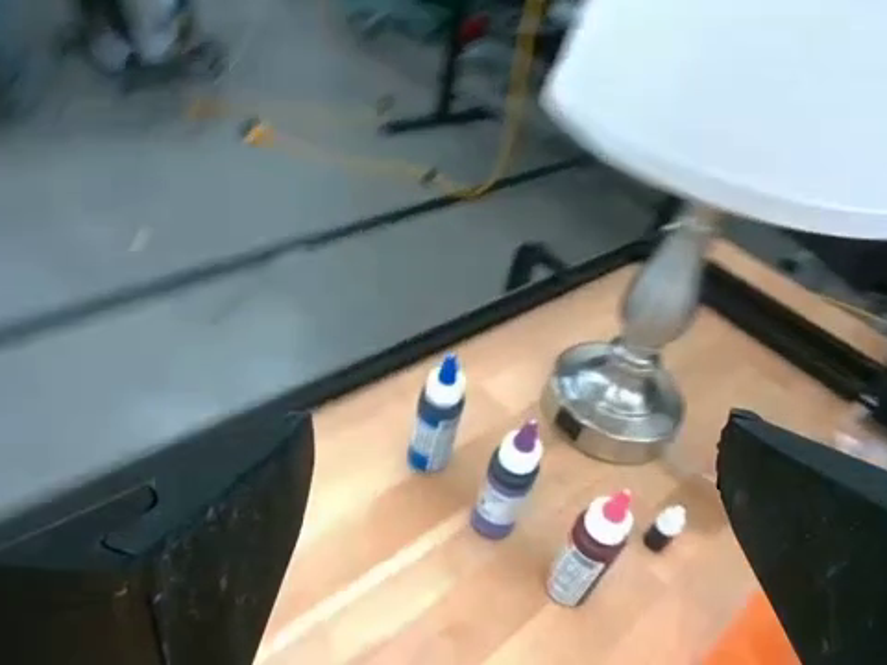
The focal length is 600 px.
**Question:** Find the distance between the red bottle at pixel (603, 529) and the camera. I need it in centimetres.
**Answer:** About 36.8 cm.

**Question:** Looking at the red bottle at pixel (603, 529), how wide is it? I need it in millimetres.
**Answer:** About 29 mm.

